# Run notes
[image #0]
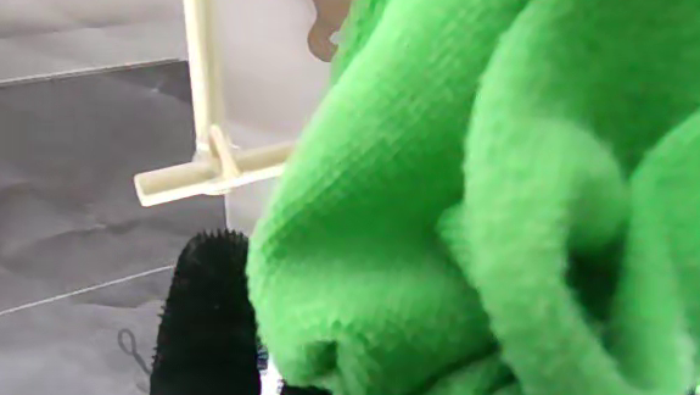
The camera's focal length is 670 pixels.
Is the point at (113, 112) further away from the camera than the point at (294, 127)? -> no
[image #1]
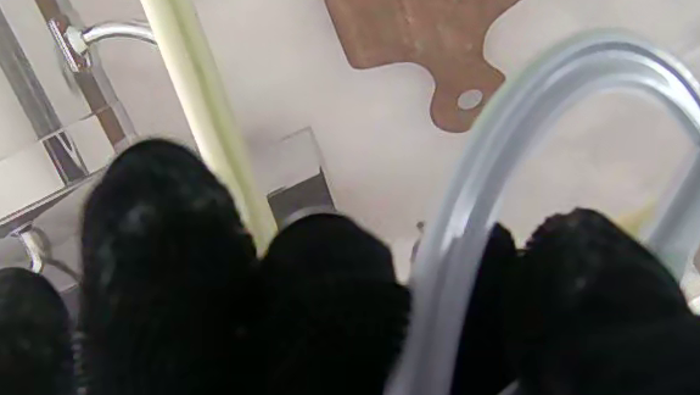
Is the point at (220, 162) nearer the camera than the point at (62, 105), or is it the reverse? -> It looks like the point at (220, 162) is nearer.
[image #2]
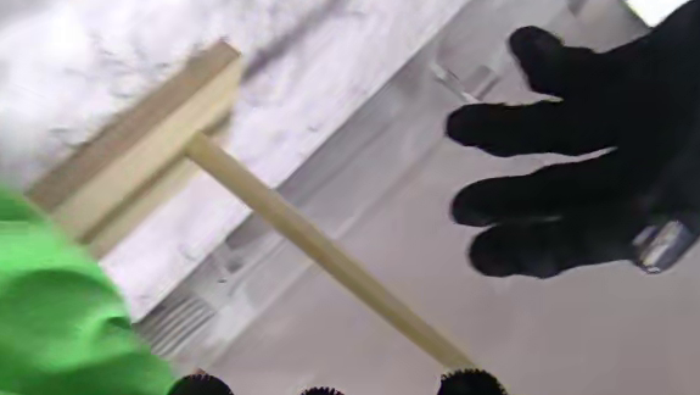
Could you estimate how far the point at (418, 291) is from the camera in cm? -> About 69.3 centimetres.
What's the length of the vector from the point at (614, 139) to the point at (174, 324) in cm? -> Close to 39.8 centimetres.
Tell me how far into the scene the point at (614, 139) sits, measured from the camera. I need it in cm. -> The depth is 27.6 centimetres.
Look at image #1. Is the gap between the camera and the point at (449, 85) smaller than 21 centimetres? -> no
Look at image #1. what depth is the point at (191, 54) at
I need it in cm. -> That's 21.6 centimetres.
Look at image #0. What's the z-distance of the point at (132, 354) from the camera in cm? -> 59.1 centimetres or so.
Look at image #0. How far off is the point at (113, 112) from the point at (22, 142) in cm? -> Roughly 7.3 centimetres in a straight line.
